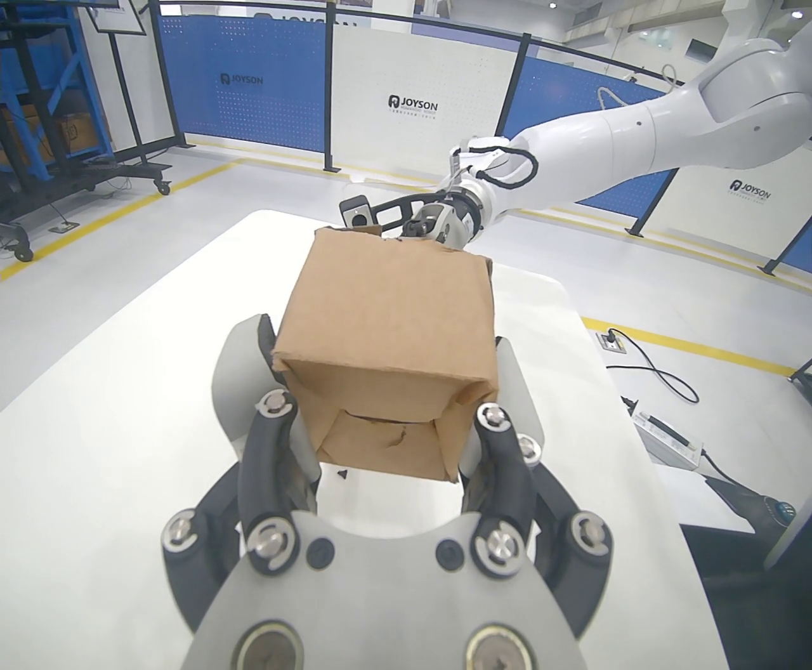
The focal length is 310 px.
what's the camera-frame offset from the power strip at (x=675, y=450) to the one-word logo at (x=398, y=103) (left/right, up/down, forward/back)? (Unit: meters) Left 0.883 m; up 2.333 m; forward 1.478 m.
To place the power strip at the cardboard at (x=384, y=352), which direction across the image would it travel, left or right? Left.
From this view, does the cardboard at (x=384, y=352) appear wider than 0.03 m? Yes or no? Yes.
Which is true of the cardboard at (x=384, y=352) compared with the one-word logo: it is farther from the camera, or it is closer to the camera? Closer.
